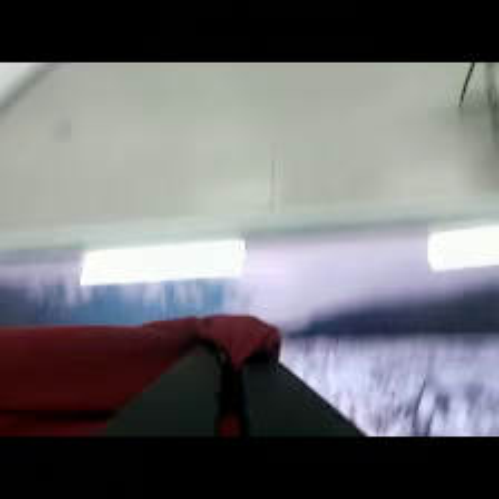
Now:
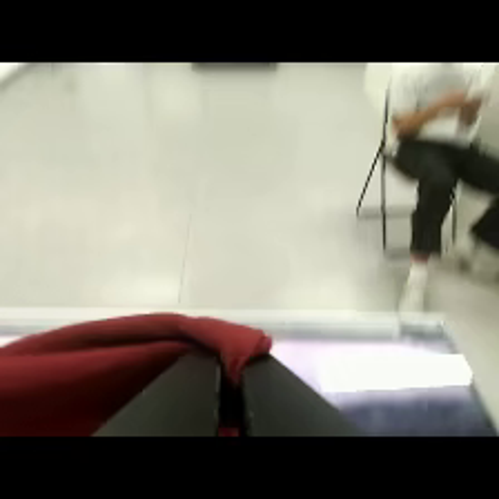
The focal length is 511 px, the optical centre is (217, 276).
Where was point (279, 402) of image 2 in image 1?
on the gripper
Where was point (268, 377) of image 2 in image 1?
on the gripper
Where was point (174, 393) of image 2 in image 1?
on the gripper
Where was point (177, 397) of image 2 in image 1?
on the gripper
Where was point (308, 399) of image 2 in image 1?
on the gripper
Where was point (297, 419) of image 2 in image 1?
on the gripper
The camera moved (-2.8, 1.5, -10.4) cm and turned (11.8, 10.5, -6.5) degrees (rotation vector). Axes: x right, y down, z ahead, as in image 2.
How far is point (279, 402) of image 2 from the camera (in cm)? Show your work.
Same point in image 1: it moves with the camera, so can't triangulate
Estimated depth ≈ 11.2 cm
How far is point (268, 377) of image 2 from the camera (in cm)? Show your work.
Same point in image 1: it moves with the camera, so can't triangulate
Estimated depth ≈ 12.8 cm
